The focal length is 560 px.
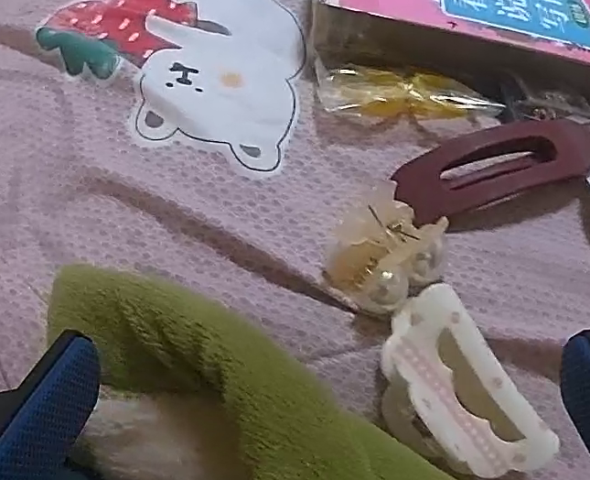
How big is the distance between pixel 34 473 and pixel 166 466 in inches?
3.06

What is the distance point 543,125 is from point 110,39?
224 mm

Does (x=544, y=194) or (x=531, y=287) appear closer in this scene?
(x=531, y=287)

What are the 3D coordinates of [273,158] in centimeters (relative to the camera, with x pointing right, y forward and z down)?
(-0.9, 23.9, -3.5)

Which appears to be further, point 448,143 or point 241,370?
point 448,143

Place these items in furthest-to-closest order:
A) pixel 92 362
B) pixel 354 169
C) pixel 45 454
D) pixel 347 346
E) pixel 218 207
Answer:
pixel 354 169, pixel 218 207, pixel 347 346, pixel 92 362, pixel 45 454

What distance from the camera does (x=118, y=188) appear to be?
0.22m

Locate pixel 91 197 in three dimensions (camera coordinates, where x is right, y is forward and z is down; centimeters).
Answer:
(-8.3, 21.9, -1.6)

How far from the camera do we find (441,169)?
0.760 ft

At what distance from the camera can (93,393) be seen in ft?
0.36

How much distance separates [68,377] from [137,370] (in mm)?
60

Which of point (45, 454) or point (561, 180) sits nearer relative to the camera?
point (45, 454)

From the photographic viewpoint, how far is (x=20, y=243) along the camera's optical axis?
20.3cm

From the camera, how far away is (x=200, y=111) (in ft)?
0.80

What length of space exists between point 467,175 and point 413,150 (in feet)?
0.10

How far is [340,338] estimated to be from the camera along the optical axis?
0.652 ft

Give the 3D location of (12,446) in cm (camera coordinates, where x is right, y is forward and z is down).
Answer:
(-4.4, 7.7, 3.3)

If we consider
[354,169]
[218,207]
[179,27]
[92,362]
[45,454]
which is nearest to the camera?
[45,454]

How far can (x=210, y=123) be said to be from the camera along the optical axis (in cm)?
24.0

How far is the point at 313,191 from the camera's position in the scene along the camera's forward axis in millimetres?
234

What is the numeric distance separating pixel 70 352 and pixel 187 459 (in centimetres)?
6.8

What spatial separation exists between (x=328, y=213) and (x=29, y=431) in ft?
0.53

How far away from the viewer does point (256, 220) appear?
22.0 centimetres
